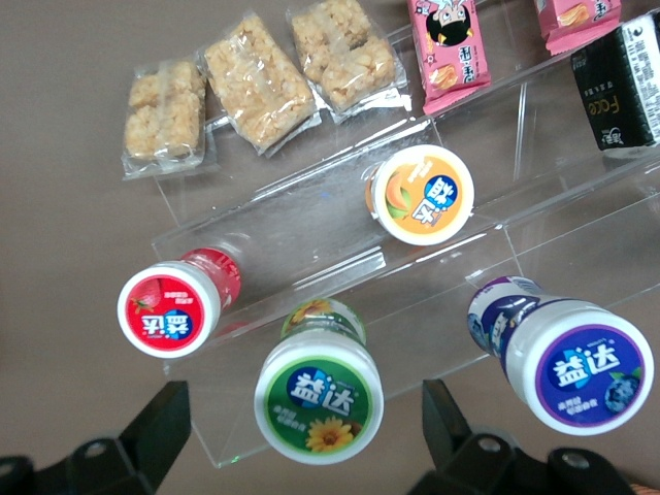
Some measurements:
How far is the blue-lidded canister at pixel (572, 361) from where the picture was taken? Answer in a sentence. The distance from the camera to the blue-lidded canister at pixel (572, 361) is 16.3 cm.
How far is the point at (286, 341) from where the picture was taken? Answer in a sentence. The distance from the camera to the point at (286, 341) is 17.7 cm.
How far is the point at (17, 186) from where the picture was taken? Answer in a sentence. The distance from the camera to the point at (17, 186) is 38.4 cm.
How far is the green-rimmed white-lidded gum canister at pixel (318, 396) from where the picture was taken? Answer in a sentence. The distance from the camera to the green-rimmed white-lidded gum canister at pixel (318, 396) is 16.6 cm.
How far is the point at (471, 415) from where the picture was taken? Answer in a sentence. The distance from the camera to the point at (471, 415) is 41.1 cm.
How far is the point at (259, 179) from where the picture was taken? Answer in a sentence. The distance from the camera to the point at (259, 179) is 38.0 cm.
